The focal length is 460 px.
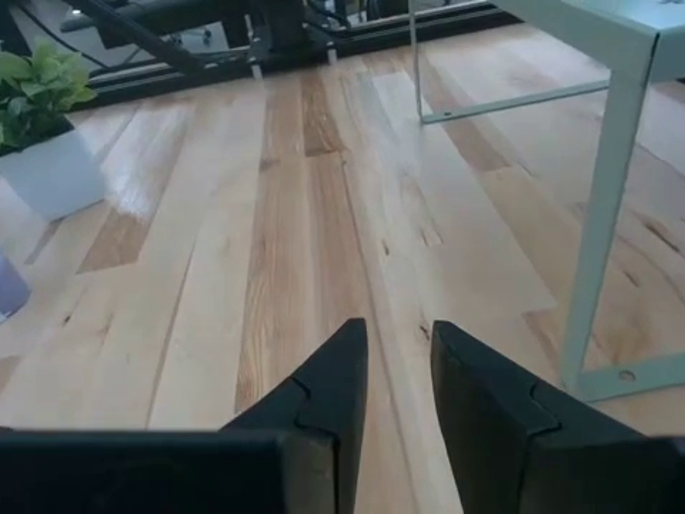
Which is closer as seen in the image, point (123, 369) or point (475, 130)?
point (123, 369)

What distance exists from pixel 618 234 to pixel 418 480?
20.0cm

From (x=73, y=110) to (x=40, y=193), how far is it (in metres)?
0.344

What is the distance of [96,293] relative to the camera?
1.073 feet

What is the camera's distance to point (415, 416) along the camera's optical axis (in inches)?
8.38

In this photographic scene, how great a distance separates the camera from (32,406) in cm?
25.6

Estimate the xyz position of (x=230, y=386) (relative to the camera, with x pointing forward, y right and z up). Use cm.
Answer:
(24.4, -5.8, -6.8)

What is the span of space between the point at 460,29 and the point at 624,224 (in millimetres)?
485

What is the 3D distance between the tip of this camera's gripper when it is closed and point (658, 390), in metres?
0.163

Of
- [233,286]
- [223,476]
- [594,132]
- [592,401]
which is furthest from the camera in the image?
[594,132]

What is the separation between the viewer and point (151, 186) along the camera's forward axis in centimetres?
44.5

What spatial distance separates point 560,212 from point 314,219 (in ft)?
0.572

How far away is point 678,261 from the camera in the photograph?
25.7 cm

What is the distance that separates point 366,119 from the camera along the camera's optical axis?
0.486 metres

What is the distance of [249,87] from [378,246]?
1.365 feet

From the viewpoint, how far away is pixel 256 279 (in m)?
0.310

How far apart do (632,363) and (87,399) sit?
28.0 centimetres

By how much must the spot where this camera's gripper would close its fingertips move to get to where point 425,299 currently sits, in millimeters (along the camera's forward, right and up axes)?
(161, 35, -5)

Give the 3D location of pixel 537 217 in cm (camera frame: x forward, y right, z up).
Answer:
(31.0, 13.2, 2.7)

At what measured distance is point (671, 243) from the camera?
0.888 feet

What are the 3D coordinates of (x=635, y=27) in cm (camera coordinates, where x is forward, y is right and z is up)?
(11.4, 7.4, 5.8)

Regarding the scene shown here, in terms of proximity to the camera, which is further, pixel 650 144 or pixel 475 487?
pixel 650 144

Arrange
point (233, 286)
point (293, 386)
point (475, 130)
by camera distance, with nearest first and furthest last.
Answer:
point (293, 386) < point (233, 286) < point (475, 130)

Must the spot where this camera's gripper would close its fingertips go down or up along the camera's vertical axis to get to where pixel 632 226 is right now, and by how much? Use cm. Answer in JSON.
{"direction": "up", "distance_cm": 3.9}

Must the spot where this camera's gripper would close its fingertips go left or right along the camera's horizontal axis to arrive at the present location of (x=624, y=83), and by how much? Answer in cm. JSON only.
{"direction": "right", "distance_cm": 6.2}

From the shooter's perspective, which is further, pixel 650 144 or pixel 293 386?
pixel 650 144

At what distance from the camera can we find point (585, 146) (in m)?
0.371
